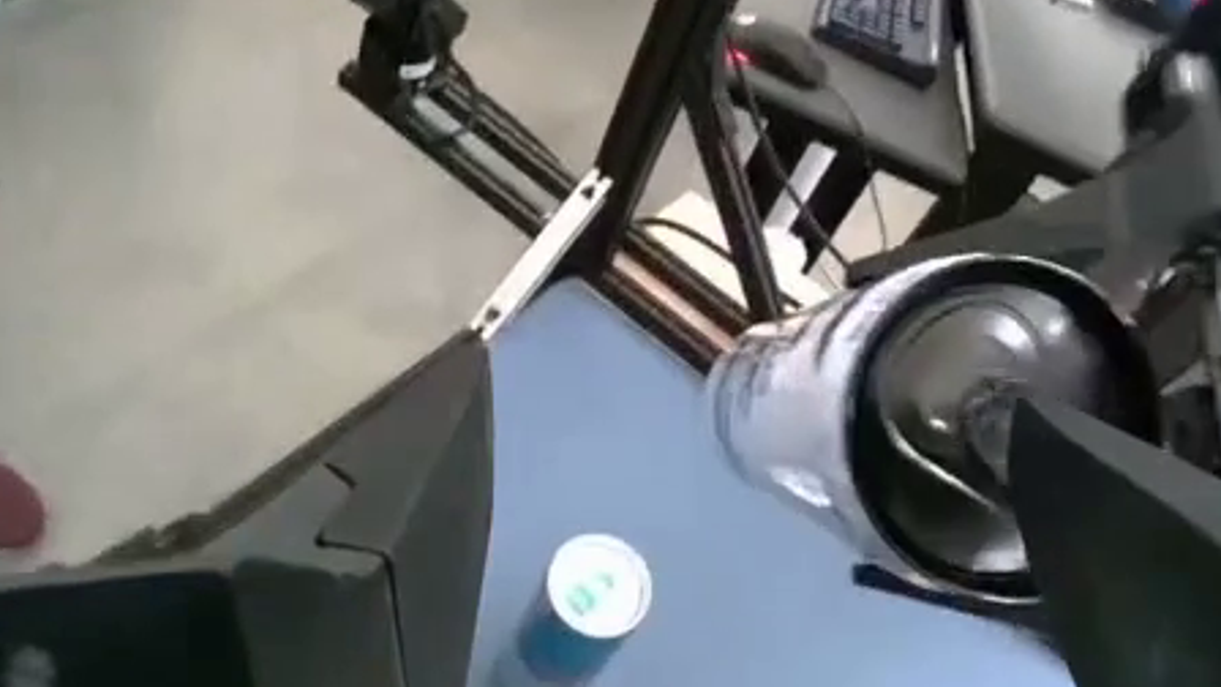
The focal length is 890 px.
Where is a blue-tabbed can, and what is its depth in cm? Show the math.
Position in the image: (592, 601)
Edge pixels: (533, 607), (615, 650)
Size in pixels = √((615 - 533)² + (650 - 607)²) = 93 px
Physical size ≈ 4.4 cm
Depth = focal length × physical size / size in pixels = 890 × 4.4 / 93 = 42.1 cm
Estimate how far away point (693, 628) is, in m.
0.572
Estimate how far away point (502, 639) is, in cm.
52.2
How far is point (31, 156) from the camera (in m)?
1.587
